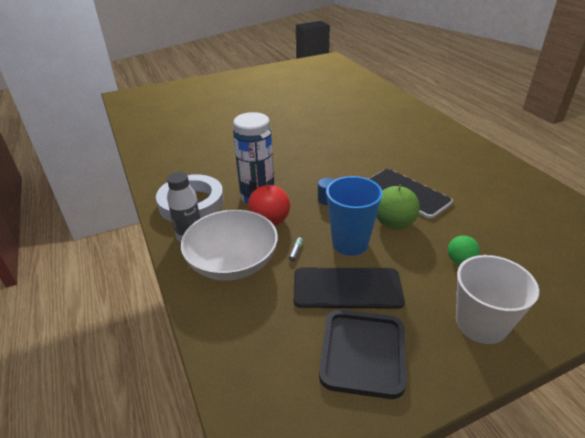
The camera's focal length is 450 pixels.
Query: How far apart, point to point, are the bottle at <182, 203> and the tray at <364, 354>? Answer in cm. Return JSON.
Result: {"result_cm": 32.9}
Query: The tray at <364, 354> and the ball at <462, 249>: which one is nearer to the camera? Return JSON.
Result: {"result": "tray"}
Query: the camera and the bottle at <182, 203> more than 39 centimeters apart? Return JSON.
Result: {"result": true}
